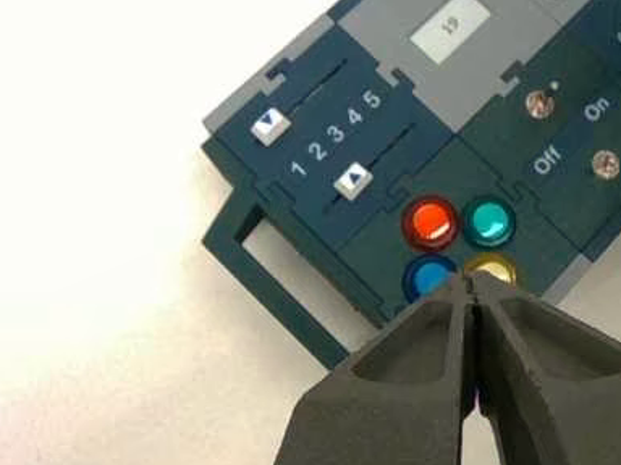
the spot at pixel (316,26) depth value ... 0.411 metres.
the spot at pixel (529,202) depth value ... 0.387 metres.
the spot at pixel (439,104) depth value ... 0.399 metres.
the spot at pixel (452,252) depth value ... 0.387 metres.
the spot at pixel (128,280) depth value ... 0.489 metres.
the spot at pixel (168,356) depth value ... 0.481 metres.
